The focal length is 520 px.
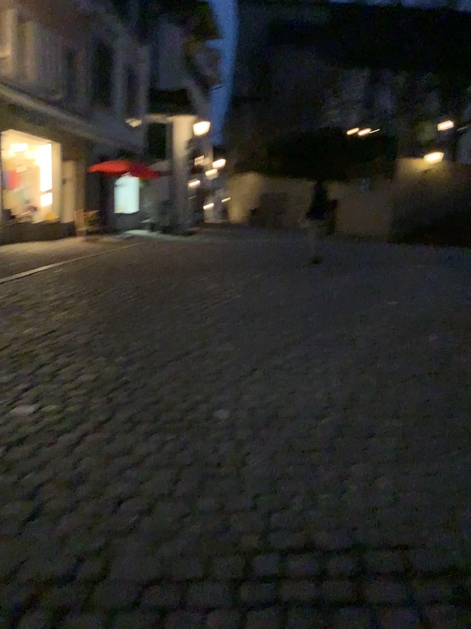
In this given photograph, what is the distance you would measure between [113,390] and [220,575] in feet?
6.02

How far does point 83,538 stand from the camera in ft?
6.46

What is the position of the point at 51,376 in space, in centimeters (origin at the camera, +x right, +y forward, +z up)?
(-130, 371, -49)

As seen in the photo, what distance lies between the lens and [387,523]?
202 cm

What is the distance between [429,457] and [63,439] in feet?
6.09

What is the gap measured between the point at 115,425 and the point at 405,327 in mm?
3072

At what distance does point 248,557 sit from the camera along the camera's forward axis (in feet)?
6.07

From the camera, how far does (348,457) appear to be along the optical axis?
8.27 feet

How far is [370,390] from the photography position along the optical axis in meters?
3.35

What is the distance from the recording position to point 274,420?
2932 millimetres

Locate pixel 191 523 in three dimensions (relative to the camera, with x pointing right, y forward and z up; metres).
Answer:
(-0.17, 2.05, -0.85)

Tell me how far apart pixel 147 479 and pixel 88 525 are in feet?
1.23

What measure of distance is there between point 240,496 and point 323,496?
1.16ft

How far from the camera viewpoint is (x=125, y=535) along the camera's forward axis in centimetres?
198

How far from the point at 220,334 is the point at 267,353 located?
2.35ft

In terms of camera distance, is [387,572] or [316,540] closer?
[387,572]

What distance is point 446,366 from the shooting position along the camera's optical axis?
380cm

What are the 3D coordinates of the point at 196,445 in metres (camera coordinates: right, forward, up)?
(-0.20, 2.67, -0.70)

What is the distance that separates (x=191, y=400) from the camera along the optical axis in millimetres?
3230
